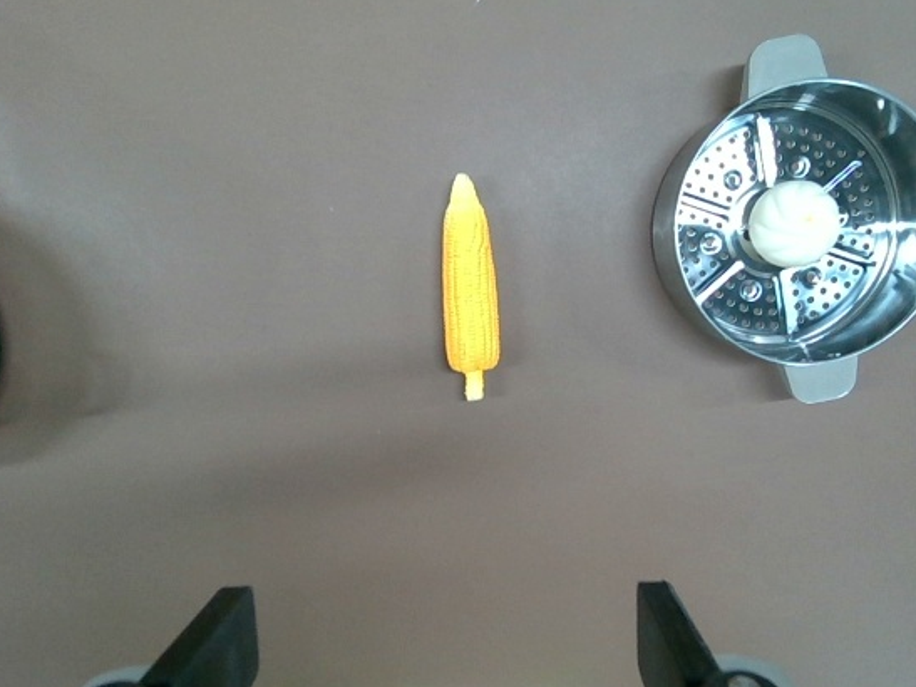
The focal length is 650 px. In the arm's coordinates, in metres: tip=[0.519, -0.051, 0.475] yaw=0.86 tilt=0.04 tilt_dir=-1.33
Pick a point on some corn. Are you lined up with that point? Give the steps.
Corn: pixel (471, 295)
Where the gripper would land: (485, 354)
Error right in the image ≈ -0.012 m
Error up in the image ≈ 0.053 m
Image right, in the arm's axes = (cos(yaw), sin(yaw)) = (cos(0.86), sin(0.86)) = (0.652, 0.758)
Image up, in the arm's axes = (-sin(yaw), cos(yaw)) = (-0.758, 0.652)
Move = error right · image right + error up · image up = -0.012 · (0.652, 0.758) + 0.053 · (-0.758, 0.652) = (-0.048, 0.025) m
Target = tip + move = (0.519, -0.051) + (-0.048, 0.025) = (0.471, -0.026) m
Distance to move = √((-0.048)² + 0.025²) = 0.054 m
Lined up (within 0.02 m)? 0.054 ≥ 0.02, so no
